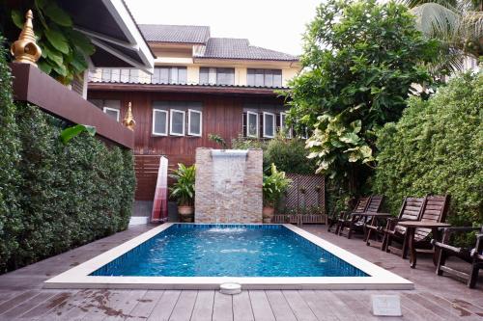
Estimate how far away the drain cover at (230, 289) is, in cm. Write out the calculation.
Endpoints: (219, 288), (241, 288)
Physical size ≈ 20.4 cm
Size in pixels = 241 - 219 = 22 px
Focal length ≈ 360 px
Distance from the camera = focal length · physical size / size in pixels = 360 · 20.4 / 22 = 333.8 cm
